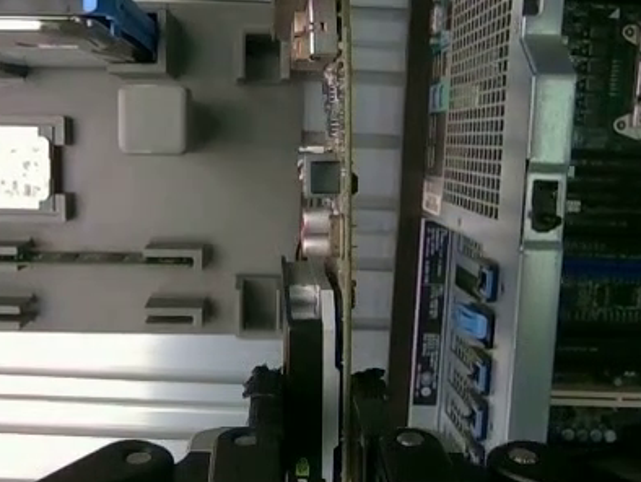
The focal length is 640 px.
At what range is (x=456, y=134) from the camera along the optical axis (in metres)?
0.337

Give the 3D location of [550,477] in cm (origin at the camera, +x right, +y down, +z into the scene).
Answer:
(3.5, 3.6, 10.1)

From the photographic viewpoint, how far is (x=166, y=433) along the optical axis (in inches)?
16.97

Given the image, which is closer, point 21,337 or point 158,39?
point 158,39

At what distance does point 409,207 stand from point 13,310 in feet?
0.816

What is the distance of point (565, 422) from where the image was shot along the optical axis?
0.427 metres

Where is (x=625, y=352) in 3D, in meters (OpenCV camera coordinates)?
(0.194, 0.071, 0.425)

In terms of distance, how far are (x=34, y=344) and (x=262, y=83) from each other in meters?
0.226

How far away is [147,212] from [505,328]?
0.233 m

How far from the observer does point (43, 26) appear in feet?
0.791

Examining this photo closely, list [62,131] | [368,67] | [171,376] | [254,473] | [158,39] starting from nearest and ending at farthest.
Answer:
[254,473] → [158,39] → [62,131] → [368,67] → [171,376]

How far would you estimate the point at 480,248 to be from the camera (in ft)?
0.986

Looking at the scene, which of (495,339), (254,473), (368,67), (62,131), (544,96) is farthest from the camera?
(368,67)

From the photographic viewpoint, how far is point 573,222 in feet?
1.336

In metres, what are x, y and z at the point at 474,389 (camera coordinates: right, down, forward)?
(0.069, 0.067, 0.300)

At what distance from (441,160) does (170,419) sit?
0.245m

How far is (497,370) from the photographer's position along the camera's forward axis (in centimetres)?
27.4

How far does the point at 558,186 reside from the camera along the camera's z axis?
24.9 cm

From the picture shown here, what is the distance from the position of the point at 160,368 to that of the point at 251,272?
0.295ft

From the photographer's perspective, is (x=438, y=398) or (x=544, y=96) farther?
(x=438, y=398)

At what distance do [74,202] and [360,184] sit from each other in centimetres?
18.2

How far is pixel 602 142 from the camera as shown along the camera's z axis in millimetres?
400

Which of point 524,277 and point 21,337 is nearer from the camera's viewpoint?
point 524,277
